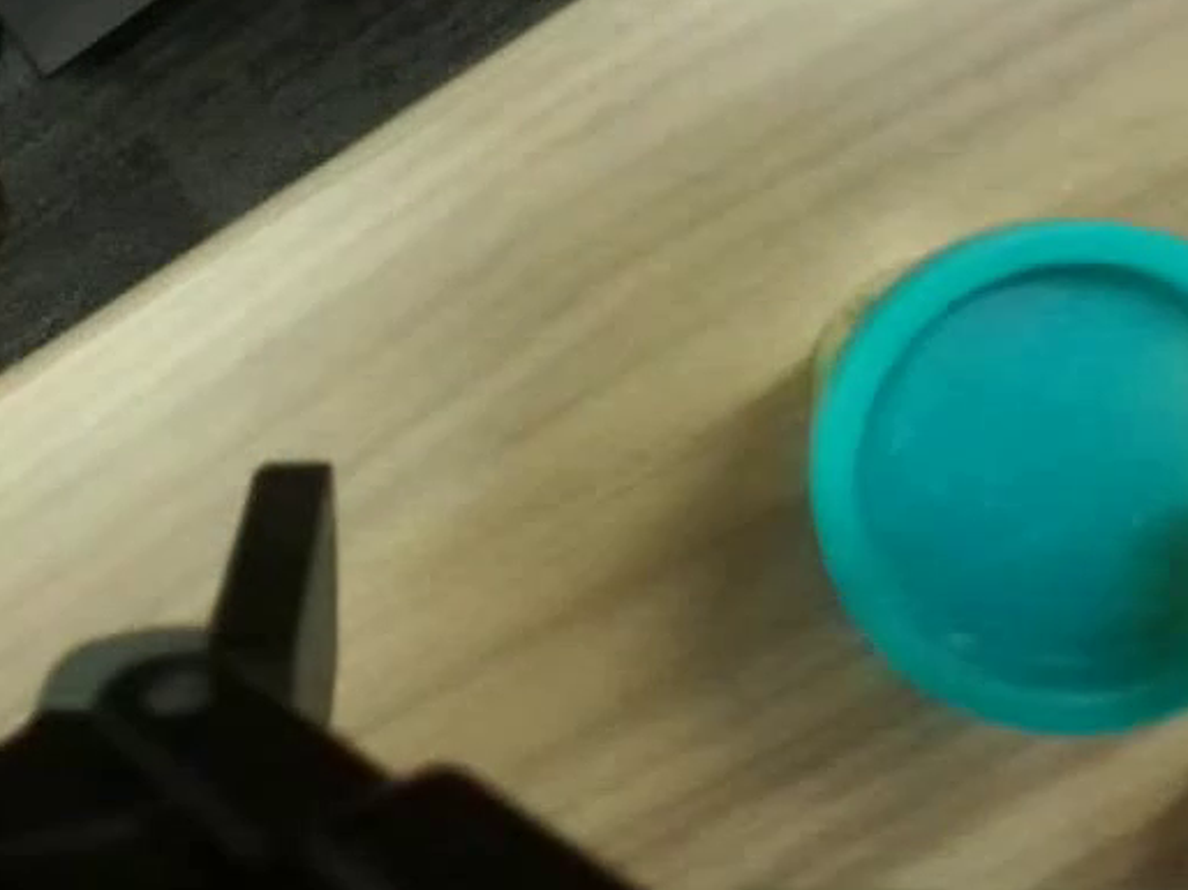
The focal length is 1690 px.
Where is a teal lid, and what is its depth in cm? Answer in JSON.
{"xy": [1078, 382], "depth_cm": 17.1}
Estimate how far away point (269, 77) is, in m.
1.333
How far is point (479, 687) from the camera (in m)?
0.229
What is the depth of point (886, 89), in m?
0.219
